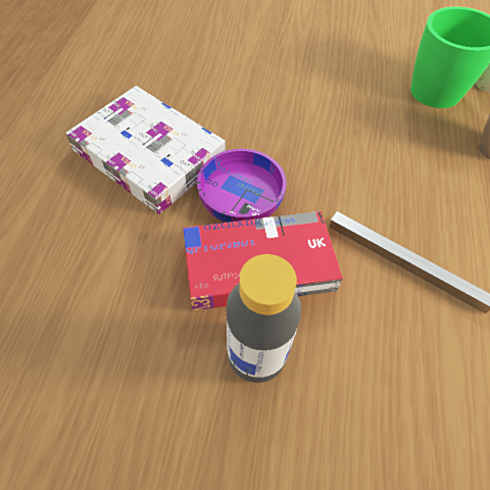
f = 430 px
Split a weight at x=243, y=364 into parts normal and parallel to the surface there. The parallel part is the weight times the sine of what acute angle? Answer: 90°
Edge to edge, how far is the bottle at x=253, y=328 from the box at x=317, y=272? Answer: 0.7 inches
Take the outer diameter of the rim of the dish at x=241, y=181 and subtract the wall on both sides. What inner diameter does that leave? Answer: 3.0 inches
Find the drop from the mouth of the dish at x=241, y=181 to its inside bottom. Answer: 0.6 inches
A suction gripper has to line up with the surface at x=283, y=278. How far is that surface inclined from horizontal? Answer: 0°
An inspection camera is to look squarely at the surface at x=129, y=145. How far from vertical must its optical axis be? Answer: 0°
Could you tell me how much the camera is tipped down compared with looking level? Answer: 58°
